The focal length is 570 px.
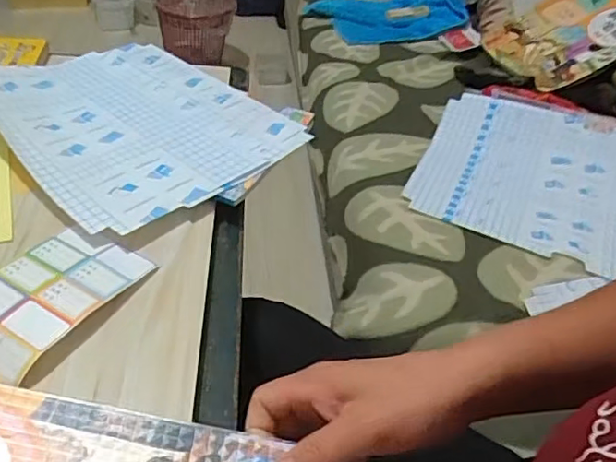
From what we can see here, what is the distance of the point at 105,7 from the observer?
207.7 centimetres

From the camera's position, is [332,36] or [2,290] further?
[332,36]

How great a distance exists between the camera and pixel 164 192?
1.605 ft

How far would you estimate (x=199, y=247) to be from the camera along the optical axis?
0.48 metres

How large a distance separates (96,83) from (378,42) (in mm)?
744

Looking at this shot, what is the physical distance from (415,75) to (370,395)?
2.966 feet

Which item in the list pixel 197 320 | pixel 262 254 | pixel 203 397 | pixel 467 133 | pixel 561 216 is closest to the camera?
pixel 203 397

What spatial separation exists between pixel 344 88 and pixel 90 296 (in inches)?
29.62

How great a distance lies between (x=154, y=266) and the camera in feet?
1.44

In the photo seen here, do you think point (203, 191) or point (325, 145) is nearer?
point (203, 191)

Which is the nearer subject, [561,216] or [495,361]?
[495,361]

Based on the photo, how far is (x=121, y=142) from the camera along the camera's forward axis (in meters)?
0.54

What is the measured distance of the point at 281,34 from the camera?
2.38m

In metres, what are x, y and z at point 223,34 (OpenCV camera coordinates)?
(-0.272, -0.629, 1.774)

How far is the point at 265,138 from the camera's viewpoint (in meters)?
0.59

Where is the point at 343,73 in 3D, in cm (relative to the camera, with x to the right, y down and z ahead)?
(6.4, -30.6, 110.8)

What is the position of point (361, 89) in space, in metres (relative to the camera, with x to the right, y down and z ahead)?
(0.092, -0.255, 1.037)

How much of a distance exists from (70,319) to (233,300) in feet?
0.41

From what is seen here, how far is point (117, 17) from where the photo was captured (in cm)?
210.2

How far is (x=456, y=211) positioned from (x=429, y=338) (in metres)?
0.21

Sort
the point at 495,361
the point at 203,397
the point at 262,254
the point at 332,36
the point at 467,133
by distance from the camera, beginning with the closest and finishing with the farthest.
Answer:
the point at 495,361 → the point at 203,397 → the point at 467,133 → the point at 262,254 → the point at 332,36

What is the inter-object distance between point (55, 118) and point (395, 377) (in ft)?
1.39

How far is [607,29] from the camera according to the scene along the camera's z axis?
112.6 centimetres
